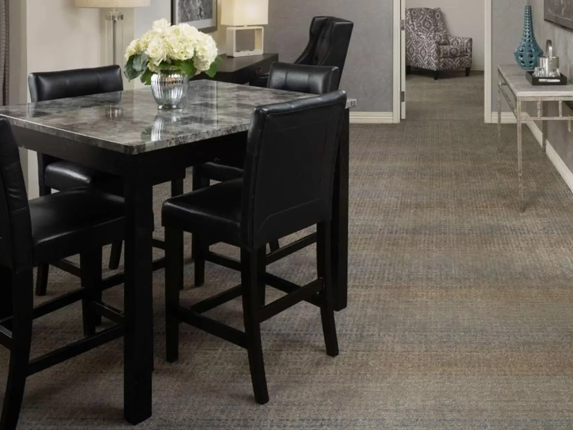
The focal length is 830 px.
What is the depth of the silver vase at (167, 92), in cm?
309.2
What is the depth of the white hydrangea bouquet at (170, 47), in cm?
308.0
